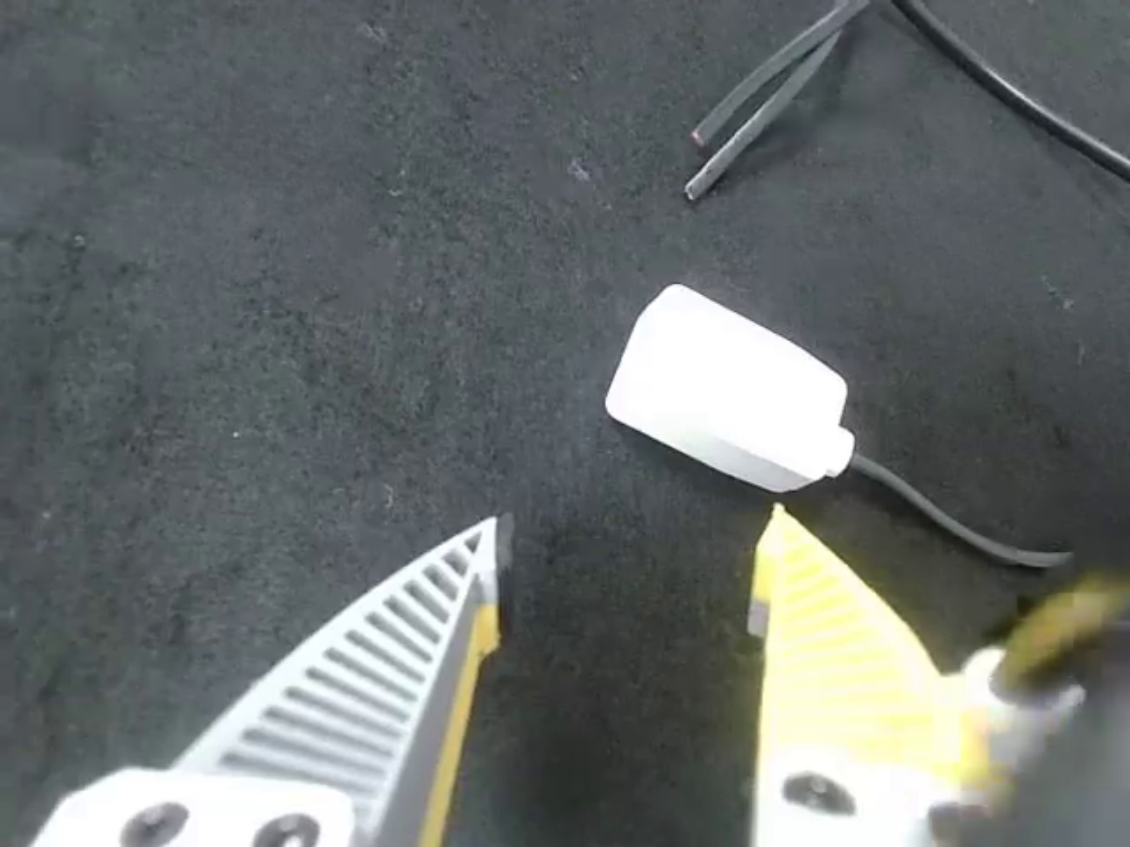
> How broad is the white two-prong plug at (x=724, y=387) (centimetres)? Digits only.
3.3
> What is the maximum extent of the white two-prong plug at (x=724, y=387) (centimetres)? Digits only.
5.6
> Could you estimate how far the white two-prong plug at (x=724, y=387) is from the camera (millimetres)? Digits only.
174
